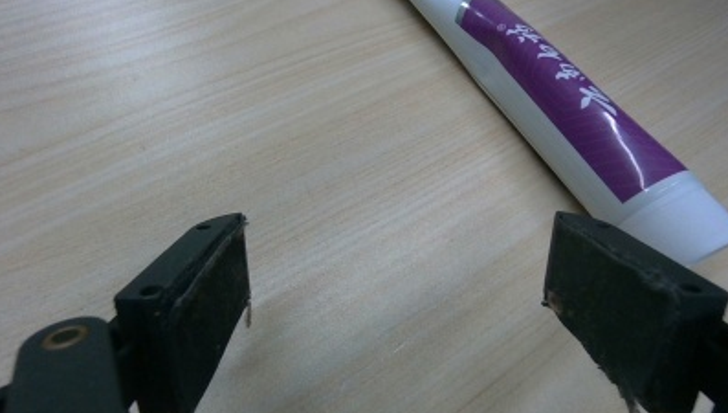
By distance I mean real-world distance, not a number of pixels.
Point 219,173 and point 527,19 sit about 17.4 cm from each other.
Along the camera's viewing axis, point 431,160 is 15.3 cm out.
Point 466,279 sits 13.0 cm from the camera.
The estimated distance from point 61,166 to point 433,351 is 14.0 cm.
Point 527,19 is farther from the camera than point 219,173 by 6.4 cm.
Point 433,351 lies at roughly 11.8 cm from the camera.
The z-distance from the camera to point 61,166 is 13.8 cm.
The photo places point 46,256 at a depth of 12.2 cm.
